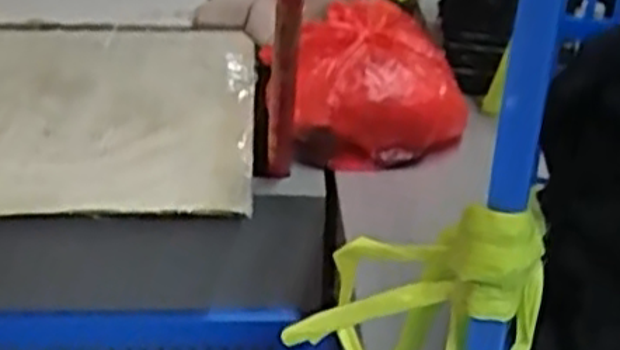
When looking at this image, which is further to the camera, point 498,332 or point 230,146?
point 230,146

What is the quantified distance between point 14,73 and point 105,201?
12.96 inches

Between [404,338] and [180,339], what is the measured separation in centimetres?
41.1

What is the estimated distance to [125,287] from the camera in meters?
0.87

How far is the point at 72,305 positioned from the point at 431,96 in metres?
0.41

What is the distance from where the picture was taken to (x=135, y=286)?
0.87 metres

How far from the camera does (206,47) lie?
1103mm

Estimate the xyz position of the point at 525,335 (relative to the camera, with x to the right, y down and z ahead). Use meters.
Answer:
(0.107, 0.079, 0.429)

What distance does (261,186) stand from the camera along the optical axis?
835 millimetres

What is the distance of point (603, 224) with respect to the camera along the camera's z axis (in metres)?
0.63

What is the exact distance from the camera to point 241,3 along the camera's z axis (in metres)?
1.13

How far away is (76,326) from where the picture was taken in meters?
0.88

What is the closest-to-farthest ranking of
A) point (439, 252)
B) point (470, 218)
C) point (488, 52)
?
1. point (470, 218)
2. point (439, 252)
3. point (488, 52)

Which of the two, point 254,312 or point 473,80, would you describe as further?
point 473,80

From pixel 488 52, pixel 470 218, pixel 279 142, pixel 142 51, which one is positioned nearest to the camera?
pixel 470 218

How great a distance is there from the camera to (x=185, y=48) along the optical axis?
3.590ft

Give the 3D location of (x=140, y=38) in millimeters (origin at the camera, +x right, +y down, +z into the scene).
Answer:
(-213, -171, 1135)

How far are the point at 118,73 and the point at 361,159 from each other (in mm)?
334

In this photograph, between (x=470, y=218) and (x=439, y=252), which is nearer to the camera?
(x=470, y=218)

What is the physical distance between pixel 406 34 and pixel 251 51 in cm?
23.0

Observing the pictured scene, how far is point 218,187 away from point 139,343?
0.657 ft

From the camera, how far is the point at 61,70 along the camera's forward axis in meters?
1.02

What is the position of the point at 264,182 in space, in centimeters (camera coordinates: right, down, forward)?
(-4.3, 0.7, 83.9)
